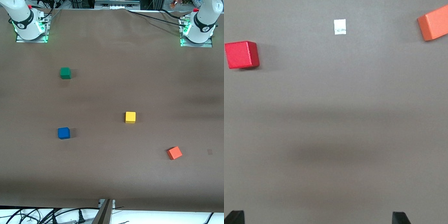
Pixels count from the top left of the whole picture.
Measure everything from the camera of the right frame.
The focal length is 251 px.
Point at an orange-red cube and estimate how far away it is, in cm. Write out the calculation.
Pixel: (436, 22)
Opposite edges: (432, 10), (442, 35)
Span in pixels = √((442 − 432)² + (35 − 10)²) = 27 px
Real span ≈ 5.1 cm
Distance = focal length × real span / span in pixels = 251 × 5.1 / 27 = 47.4 cm
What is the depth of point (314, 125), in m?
0.571
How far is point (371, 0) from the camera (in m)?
0.501
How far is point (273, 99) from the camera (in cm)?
55.8
